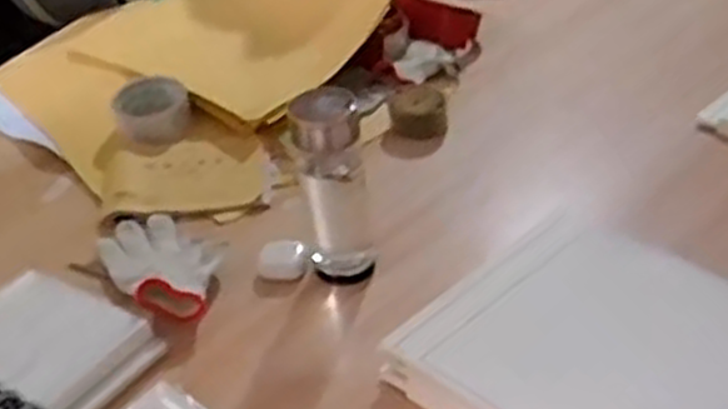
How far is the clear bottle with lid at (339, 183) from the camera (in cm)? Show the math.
Edges: (334, 85), (330, 281)
Real span ≈ 18.9 cm
Span in the image = sqrt((334 - 330)^2 + (281 - 85)^2) = 196 px
Focal length ≈ 920 px
Distance from the camera = focal length * real span / span in the image = 920 * 18.9 / 196 = 88.7 cm
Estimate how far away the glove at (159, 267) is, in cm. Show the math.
Edges: (97, 239), (206, 309)
Real span ≈ 13.4 cm
Span in the image = sqrt((206 - 97)^2 + (309 - 239)^2) = 130 px
Distance from the camera = focal length * real span / span in the image = 920 * 13.4 / 130 = 94.8 cm
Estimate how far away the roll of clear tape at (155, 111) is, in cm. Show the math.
Edges: (111, 107), (191, 107)
Real span ≈ 10.0 cm
Span in the image = 191 - 111 = 80 px
Distance from the camera = focal length * real span / span in the image = 920 * 10.0 / 80 = 115.0 cm
